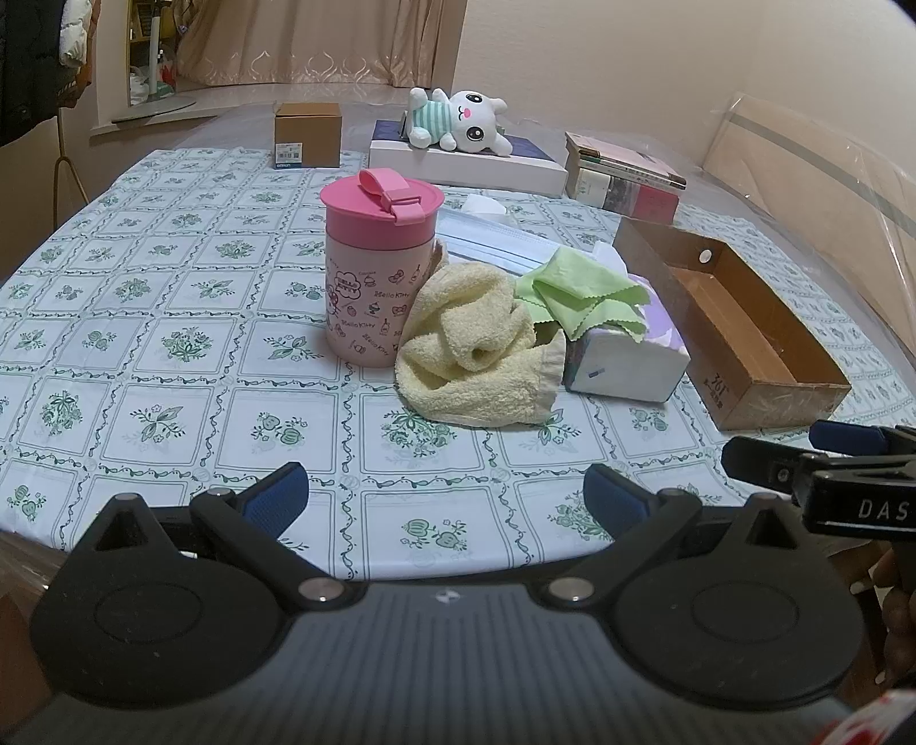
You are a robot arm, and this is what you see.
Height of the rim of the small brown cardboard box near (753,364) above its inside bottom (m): 0.062
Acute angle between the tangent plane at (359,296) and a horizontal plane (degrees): 88
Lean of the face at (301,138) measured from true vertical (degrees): 3
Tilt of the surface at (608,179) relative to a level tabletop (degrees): 83
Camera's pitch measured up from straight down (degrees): 47
